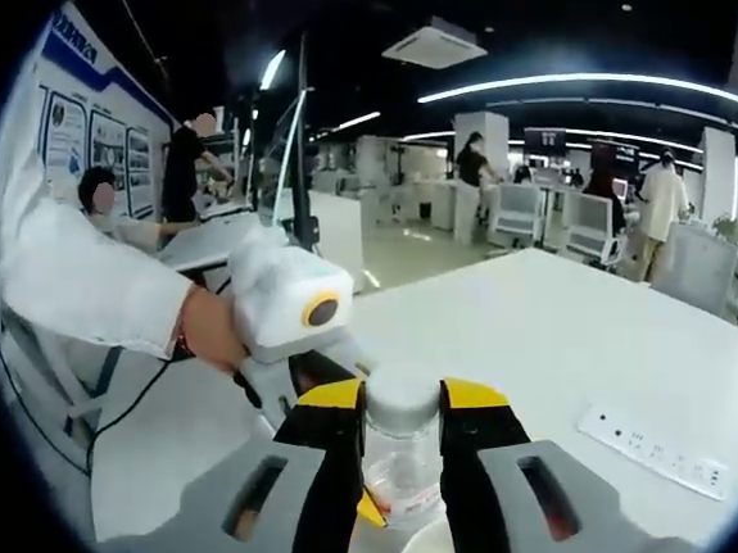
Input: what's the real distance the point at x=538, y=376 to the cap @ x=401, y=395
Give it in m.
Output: 0.308 m
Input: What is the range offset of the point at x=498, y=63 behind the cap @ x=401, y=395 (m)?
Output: 2.547 m
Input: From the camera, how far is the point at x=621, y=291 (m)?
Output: 0.470 m
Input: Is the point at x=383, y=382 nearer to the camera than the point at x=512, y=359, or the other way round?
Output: the point at x=383, y=382
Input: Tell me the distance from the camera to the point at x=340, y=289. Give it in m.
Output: 0.165 m
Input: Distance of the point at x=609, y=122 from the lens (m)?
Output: 2.902 m
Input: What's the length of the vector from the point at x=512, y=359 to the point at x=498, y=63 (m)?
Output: 4.213 m
